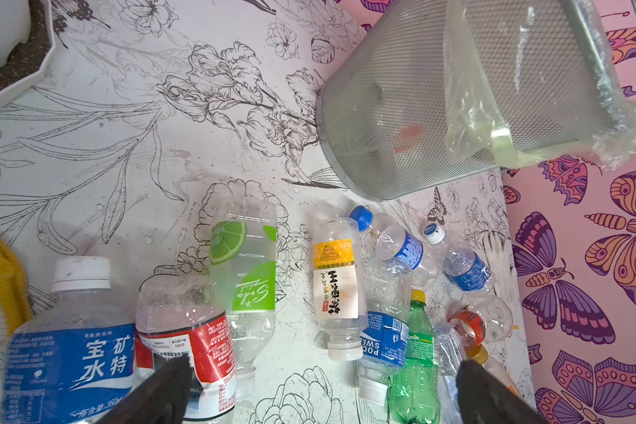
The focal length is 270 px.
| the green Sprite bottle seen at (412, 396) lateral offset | Right: 10.9 cm |
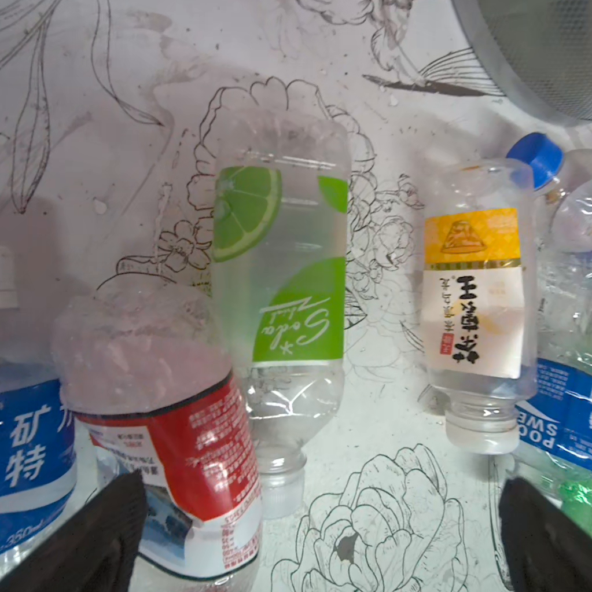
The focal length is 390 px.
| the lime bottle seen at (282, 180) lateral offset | Left: 1.7 cm |
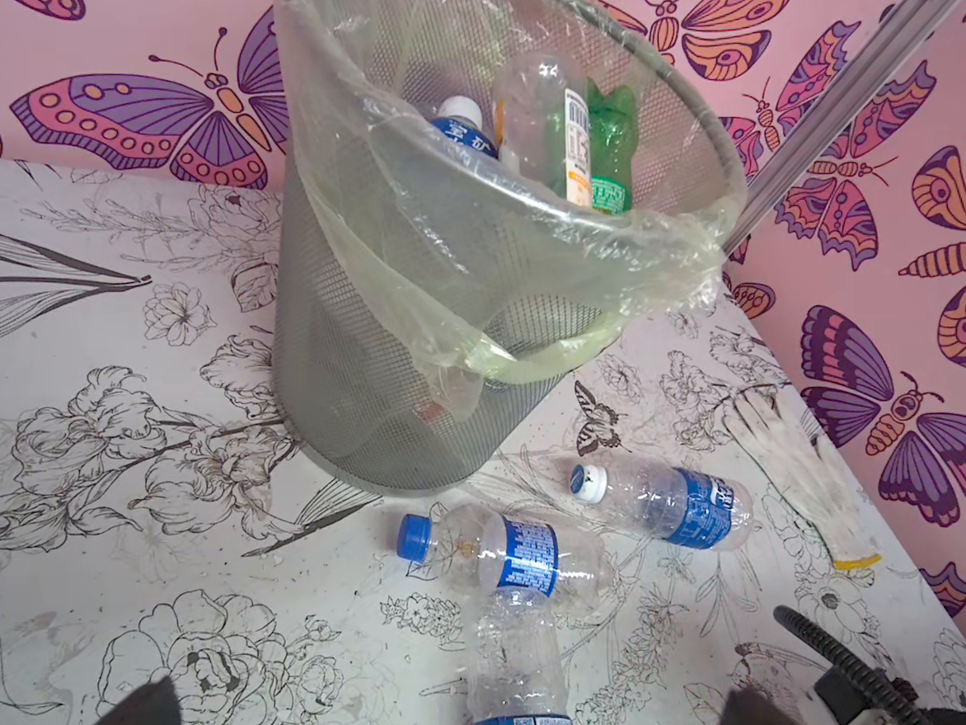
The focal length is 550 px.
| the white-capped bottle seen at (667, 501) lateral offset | Right: 19.0 cm |
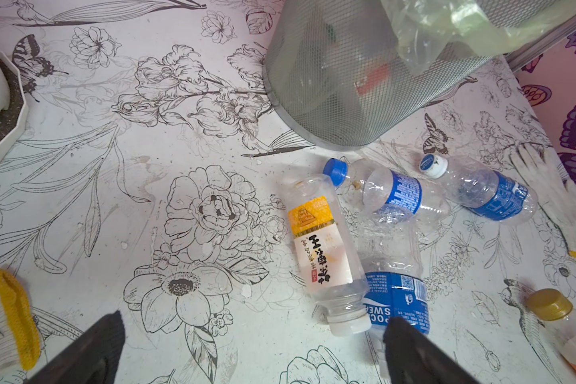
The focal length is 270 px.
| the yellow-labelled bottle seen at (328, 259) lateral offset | Right: 7.5 cm |
